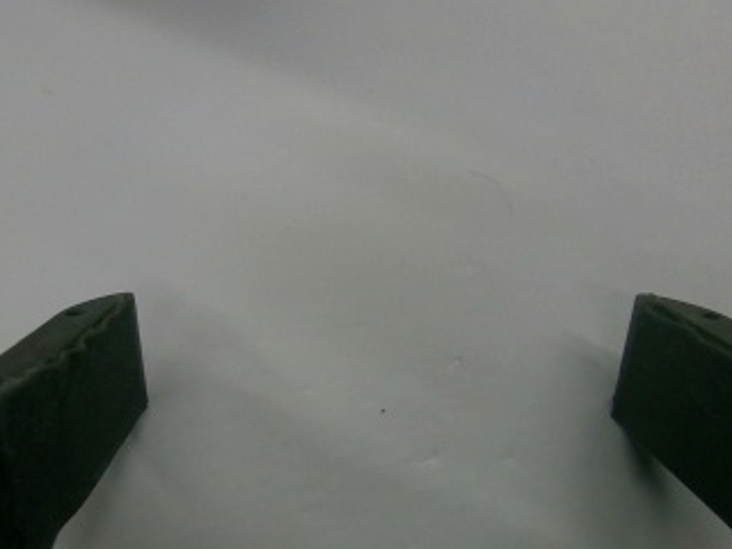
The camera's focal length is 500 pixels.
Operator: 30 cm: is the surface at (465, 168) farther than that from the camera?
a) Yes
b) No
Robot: b) No
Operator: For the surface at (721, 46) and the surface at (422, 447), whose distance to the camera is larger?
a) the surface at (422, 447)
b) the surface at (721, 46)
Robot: b) the surface at (721, 46)
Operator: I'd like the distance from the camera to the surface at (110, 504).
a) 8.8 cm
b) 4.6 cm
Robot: a) 8.8 cm
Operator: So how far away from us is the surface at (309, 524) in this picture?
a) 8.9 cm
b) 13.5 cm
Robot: a) 8.9 cm
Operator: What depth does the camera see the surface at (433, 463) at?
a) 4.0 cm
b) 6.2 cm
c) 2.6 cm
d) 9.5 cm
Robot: d) 9.5 cm
